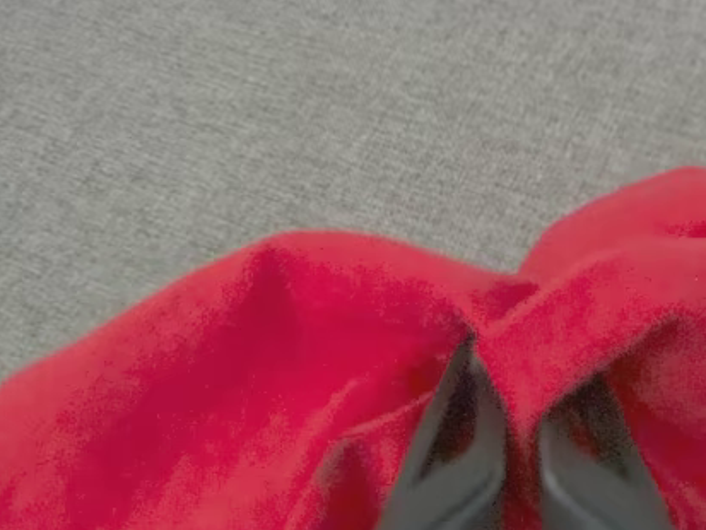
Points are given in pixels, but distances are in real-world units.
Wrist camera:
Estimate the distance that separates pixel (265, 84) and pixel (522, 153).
~6.4 centimeters
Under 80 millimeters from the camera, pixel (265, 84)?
No.
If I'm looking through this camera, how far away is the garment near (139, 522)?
13.0 centimeters, roughly.
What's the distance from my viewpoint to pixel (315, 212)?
Roughly 17.3 centimeters.
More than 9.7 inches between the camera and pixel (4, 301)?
No.
